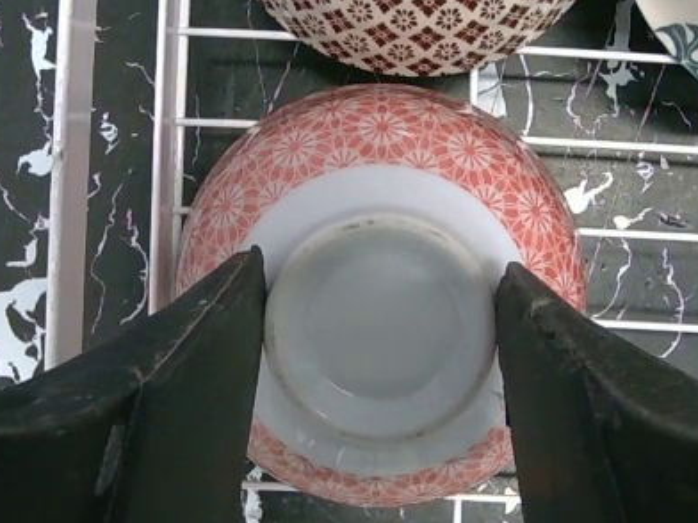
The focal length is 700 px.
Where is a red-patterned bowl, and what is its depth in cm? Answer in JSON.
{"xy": [389, 201], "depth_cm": 14.7}
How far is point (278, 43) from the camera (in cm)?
24.5
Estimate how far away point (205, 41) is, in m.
0.245
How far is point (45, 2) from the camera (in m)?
0.246
